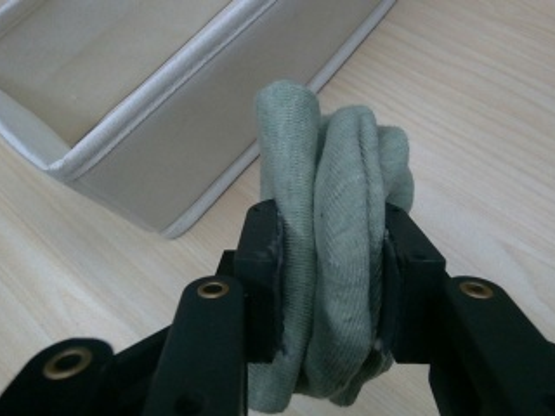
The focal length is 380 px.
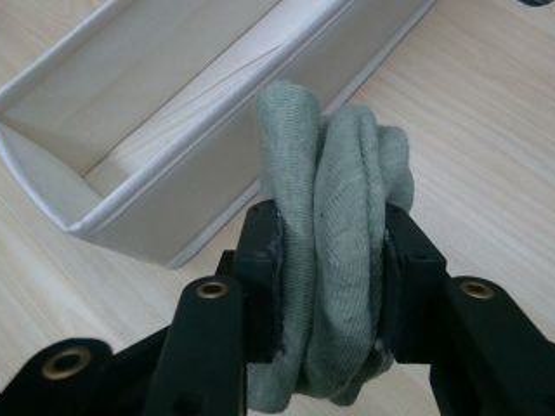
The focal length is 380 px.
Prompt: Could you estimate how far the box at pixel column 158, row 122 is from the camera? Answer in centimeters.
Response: 30.0

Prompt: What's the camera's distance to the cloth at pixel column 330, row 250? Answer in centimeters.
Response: 8.3

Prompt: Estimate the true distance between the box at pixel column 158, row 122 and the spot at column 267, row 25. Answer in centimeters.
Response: 12.5

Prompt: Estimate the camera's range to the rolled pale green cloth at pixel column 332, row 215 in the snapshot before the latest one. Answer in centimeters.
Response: 8.4

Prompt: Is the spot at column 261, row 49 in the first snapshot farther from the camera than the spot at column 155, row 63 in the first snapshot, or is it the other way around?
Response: spot at column 155, row 63 in the first snapshot

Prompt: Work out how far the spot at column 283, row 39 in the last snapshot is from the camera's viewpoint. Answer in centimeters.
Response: 31.4

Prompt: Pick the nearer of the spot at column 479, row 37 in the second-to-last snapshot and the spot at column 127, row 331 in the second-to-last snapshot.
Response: spot at column 127, row 331 in the second-to-last snapshot

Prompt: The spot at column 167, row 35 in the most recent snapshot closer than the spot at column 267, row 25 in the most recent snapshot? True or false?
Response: True

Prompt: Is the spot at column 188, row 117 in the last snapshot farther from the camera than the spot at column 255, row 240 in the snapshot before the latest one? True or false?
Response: True

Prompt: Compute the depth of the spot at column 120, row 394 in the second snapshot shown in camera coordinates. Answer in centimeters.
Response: 6.2

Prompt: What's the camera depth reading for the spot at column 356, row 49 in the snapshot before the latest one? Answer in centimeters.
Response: 28.2

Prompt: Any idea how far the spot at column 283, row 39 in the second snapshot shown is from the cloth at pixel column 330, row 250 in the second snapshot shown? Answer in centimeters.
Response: 27.6

